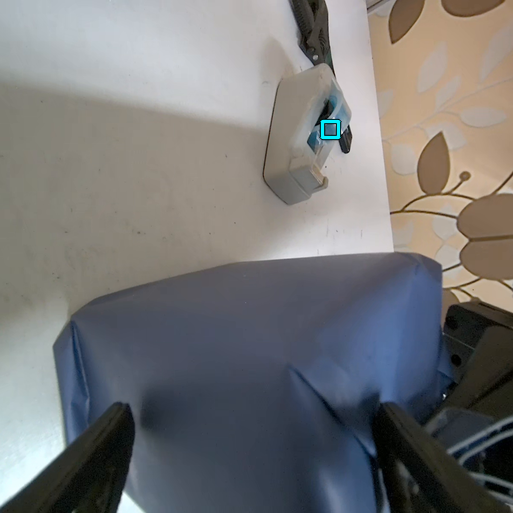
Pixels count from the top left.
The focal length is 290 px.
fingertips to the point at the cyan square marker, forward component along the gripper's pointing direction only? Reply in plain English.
Along the gripper's pointing direction, the point at the cyan square marker lies ahead of the fingertips by 22.0 cm.
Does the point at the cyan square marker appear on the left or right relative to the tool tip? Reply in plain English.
To line up with the point at the cyan square marker, the gripper must shift right.
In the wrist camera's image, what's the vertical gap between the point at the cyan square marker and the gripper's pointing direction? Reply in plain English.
For the arm to point straight at the point at the cyan square marker, its up/down shift in the gripper's own frame is 6.7 cm up.
